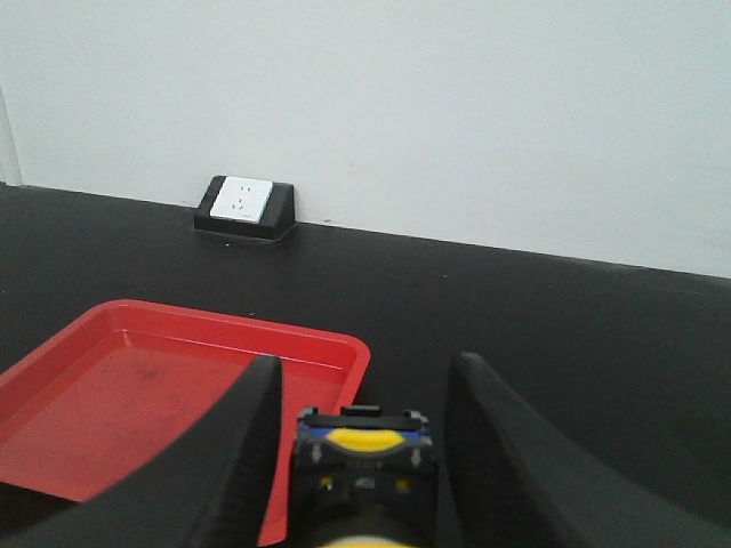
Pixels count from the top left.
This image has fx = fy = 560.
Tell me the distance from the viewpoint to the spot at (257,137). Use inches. Approximately 37.5 in.
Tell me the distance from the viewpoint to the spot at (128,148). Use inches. Approximately 40.4 in.
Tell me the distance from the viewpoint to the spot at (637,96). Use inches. Approximately 30.8 in.
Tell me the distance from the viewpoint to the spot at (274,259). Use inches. Approximately 33.7 in.
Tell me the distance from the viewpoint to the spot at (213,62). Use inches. Approximately 35.9 in.
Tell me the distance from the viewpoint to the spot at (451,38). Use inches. Approximately 31.8 in.
